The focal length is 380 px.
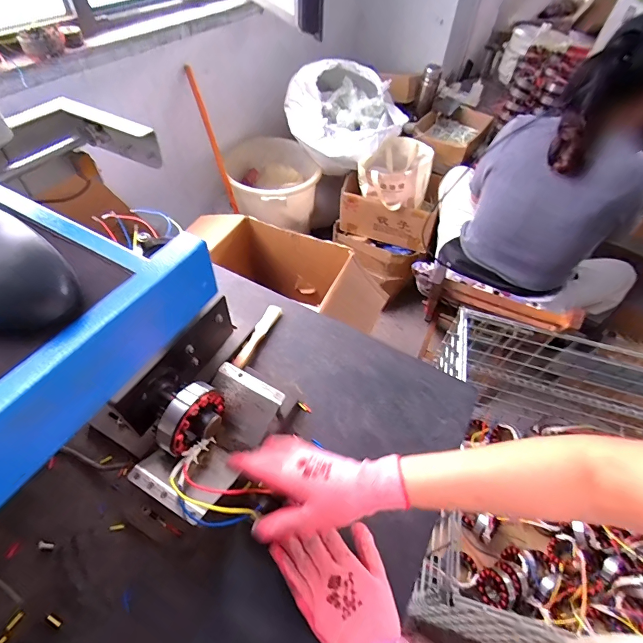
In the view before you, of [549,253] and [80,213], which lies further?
[80,213]

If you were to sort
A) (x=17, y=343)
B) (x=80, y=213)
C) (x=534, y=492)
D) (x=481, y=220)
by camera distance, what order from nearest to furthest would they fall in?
(x=17, y=343)
(x=534, y=492)
(x=481, y=220)
(x=80, y=213)

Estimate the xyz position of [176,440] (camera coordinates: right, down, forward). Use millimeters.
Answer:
(-163, 134, 429)

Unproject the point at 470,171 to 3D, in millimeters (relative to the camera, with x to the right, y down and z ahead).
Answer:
(466, -471, 1196)

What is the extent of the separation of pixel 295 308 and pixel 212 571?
404 mm

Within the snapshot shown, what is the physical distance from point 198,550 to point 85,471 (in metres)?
0.182

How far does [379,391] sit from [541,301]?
2.451ft

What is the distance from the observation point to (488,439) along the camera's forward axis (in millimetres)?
1175

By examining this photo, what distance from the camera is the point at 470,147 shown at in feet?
5.098

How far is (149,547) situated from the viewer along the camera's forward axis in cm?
43.9

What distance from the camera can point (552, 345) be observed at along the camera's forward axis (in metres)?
0.914

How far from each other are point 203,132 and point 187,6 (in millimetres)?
403

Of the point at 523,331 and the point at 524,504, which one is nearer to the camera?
the point at 524,504

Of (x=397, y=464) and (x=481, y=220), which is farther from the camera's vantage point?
(x=481, y=220)

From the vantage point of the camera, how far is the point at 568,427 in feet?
3.644

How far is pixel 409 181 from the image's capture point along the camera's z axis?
133.7cm

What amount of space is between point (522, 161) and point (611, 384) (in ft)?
1.971

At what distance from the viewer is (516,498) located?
1.140 feet

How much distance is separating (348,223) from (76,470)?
1253 mm

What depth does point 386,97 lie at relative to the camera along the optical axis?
54.15 inches

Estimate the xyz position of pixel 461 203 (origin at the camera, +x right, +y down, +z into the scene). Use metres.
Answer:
(0.457, -0.385, 1.246)

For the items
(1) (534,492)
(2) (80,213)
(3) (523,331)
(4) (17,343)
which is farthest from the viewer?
(2) (80,213)

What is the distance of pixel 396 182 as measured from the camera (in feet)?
4.373
